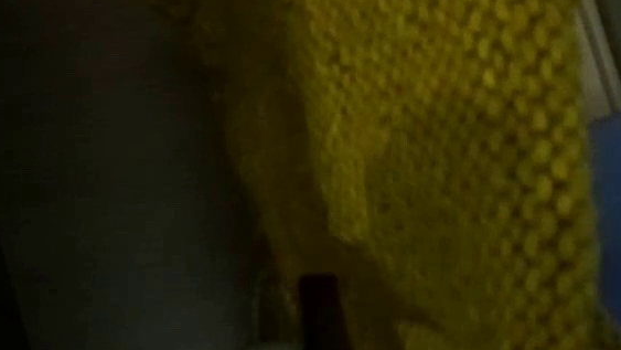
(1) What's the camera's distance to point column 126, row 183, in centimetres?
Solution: 41.3 cm
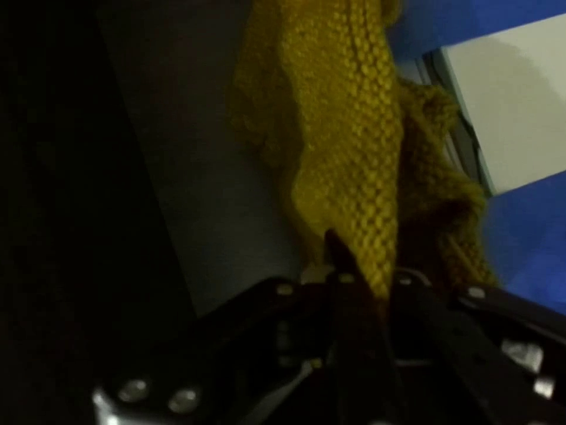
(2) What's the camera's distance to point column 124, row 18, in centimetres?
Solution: 44.1 cm
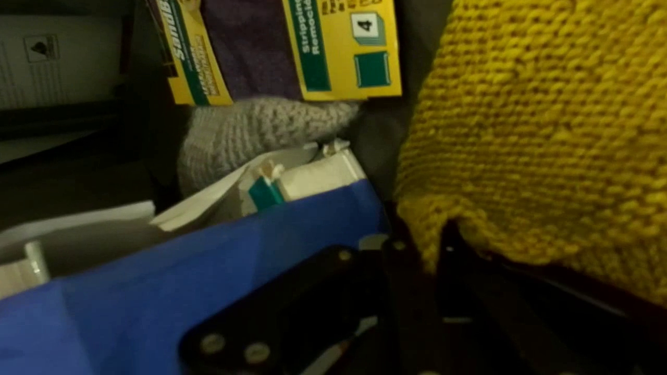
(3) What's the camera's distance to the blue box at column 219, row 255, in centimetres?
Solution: 12.8 cm
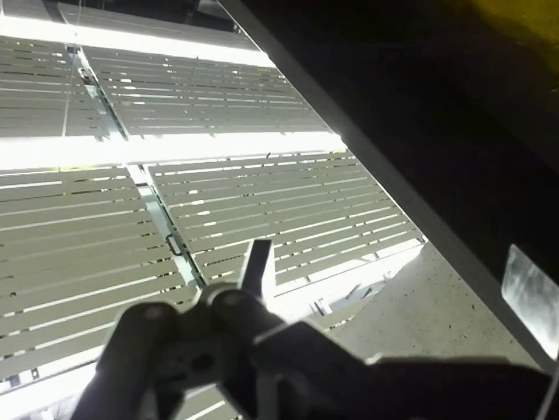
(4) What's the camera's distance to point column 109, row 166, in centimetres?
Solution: 392.9 cm
